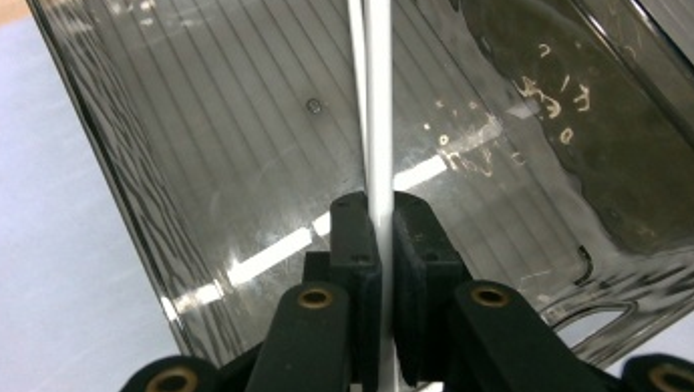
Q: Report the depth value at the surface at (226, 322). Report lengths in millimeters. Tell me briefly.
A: The depth is 176 millimeters.
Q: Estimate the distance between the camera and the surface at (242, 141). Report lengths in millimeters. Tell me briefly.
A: 199 millimeters, roughly.
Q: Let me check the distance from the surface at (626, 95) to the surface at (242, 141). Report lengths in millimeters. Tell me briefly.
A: Around 154 millimeters, point to point.
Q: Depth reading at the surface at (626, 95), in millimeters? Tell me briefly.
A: That's 157 millimeters.
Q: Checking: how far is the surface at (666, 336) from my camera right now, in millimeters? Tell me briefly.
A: I'd say 189 millimeters.
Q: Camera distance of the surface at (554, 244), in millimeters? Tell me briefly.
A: Roughly 196 millimeters.
